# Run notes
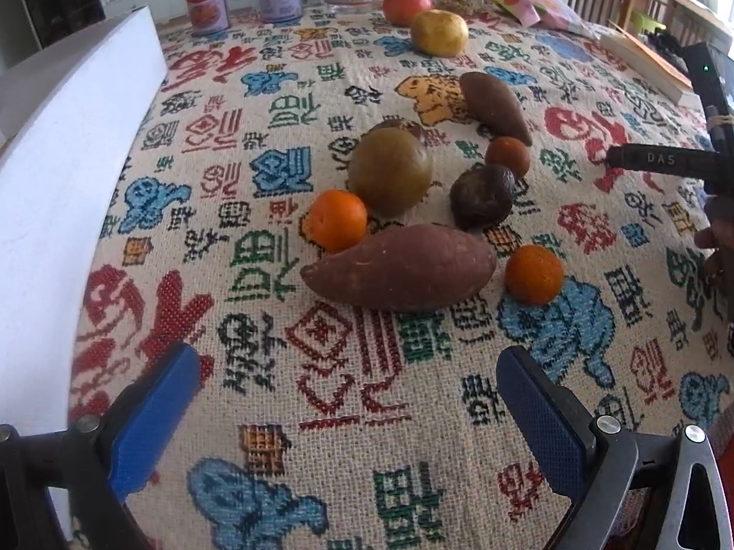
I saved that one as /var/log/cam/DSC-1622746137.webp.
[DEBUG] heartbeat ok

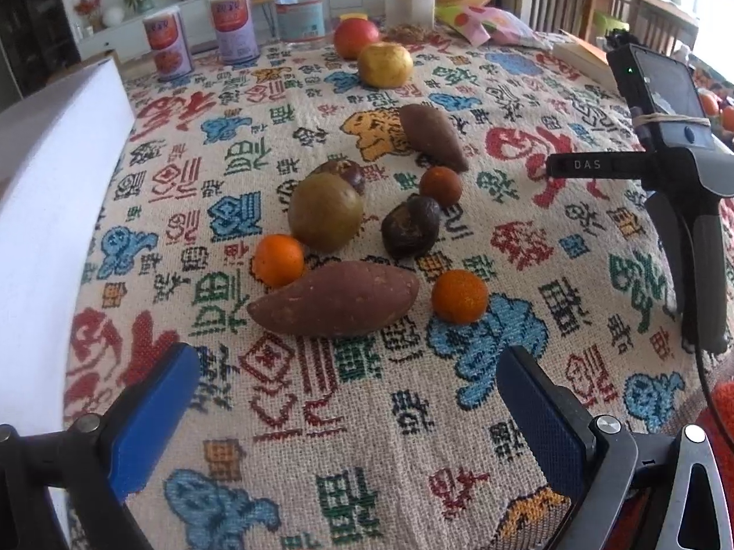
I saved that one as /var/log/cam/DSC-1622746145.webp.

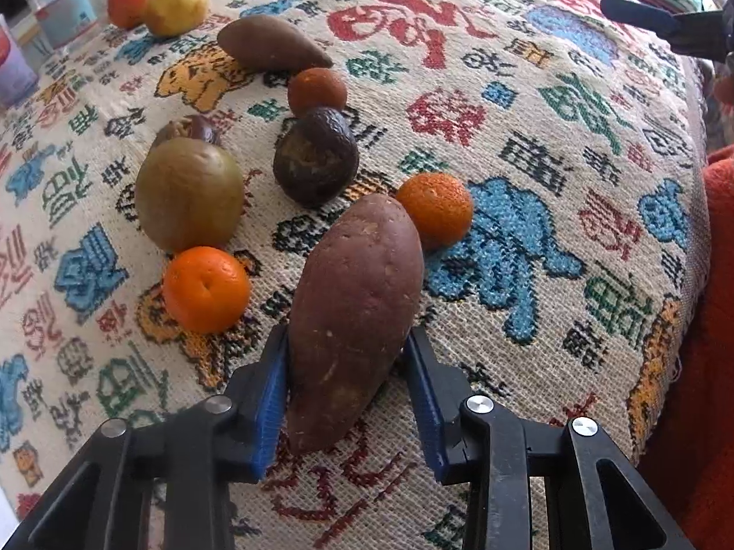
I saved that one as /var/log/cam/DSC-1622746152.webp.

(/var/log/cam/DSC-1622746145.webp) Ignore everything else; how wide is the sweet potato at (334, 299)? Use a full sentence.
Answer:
The span of the sweet potato at (334, 299) from edge to edge is 40mm.
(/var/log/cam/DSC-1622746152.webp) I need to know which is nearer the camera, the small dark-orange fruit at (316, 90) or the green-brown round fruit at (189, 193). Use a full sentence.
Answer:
Weighing the small dark-orange fruit at (316, 90) against the green-brown round fruit at (189, 193) for camera distance, the nearer is the green-brown round fruit.
